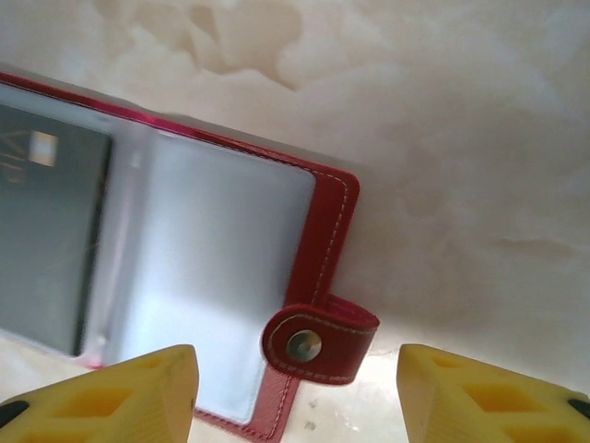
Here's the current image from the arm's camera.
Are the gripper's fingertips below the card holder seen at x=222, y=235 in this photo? Yes.
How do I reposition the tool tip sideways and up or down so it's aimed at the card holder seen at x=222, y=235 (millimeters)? Approximately 26 mm left and 12 mm up.
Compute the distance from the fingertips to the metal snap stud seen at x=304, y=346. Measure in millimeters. Around 9 mm to the metal snap stud seen at x=304, y=346.
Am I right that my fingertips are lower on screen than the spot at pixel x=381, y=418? No.
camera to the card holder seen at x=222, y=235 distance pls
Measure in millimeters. 130 mm or so.
